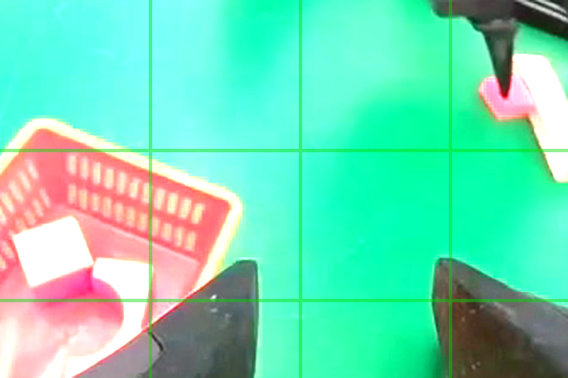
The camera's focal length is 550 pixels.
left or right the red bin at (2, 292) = Left
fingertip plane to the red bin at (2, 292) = 14 cm
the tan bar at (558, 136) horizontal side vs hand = Right
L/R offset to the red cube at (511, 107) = Right 16 cm
